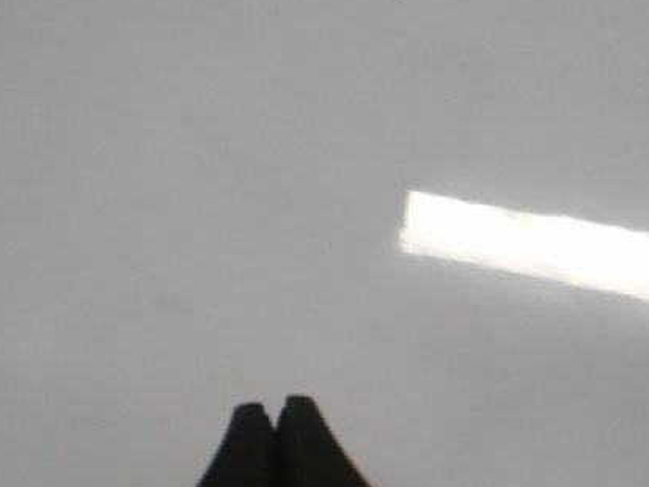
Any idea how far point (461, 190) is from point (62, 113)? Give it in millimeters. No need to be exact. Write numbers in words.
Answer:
One hundred sixty-seven millimetres
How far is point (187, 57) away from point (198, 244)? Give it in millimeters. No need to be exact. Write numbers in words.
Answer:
Ninety-two millimetres
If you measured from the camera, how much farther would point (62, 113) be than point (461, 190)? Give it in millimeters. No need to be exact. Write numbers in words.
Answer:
Forty-eight millimetres
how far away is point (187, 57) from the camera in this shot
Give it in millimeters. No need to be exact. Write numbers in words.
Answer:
Three hundred twenty millimetres
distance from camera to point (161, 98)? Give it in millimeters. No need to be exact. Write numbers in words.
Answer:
Three hundred eleven millimetres
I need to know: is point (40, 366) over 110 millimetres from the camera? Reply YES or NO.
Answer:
YES
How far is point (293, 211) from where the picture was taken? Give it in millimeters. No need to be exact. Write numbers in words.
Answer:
Two hundred seventy-four millimetres
